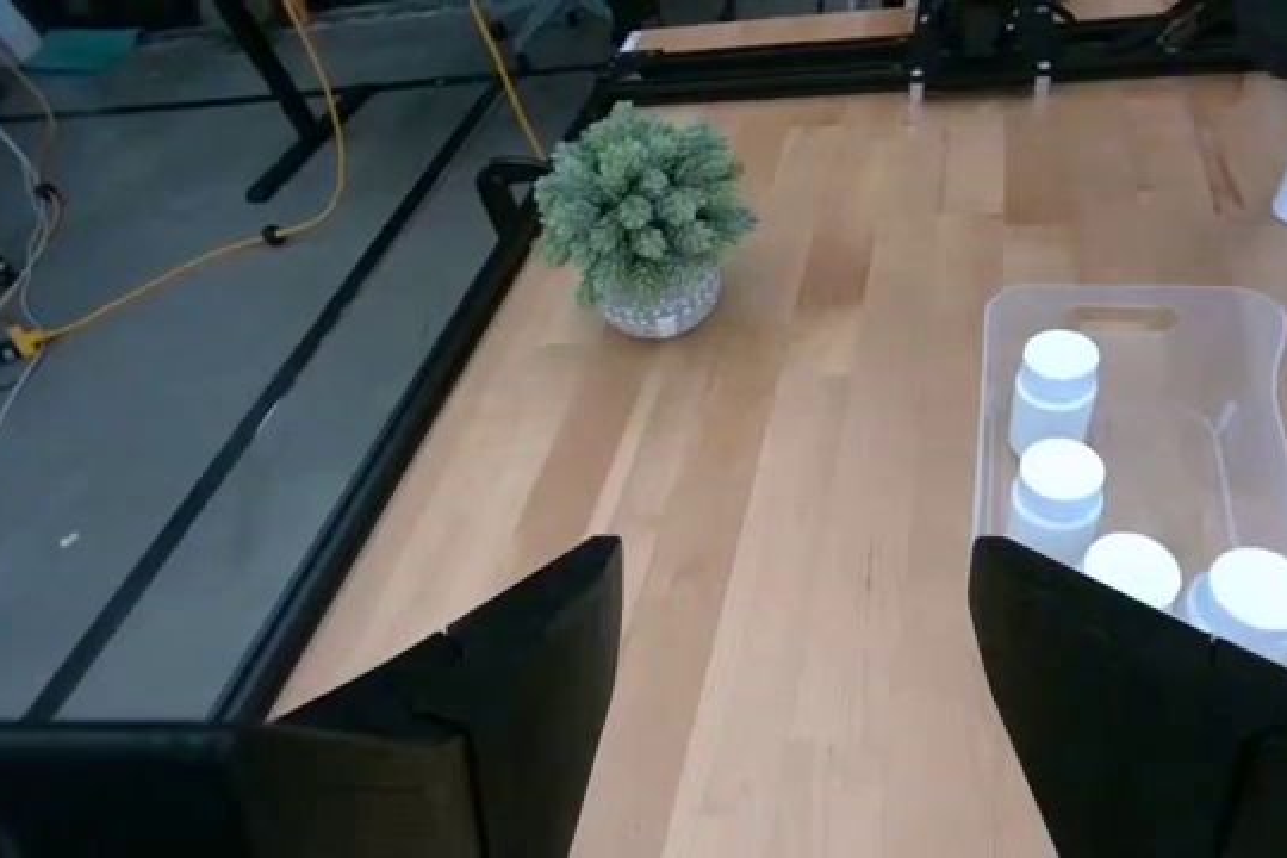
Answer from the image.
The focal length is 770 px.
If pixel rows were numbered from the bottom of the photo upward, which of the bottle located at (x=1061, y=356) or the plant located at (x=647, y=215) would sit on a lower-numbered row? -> the bottle
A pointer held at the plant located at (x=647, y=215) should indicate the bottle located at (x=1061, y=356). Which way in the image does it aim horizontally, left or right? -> right
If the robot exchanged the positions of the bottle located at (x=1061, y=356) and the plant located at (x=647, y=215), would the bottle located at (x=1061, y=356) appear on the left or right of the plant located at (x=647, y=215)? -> left
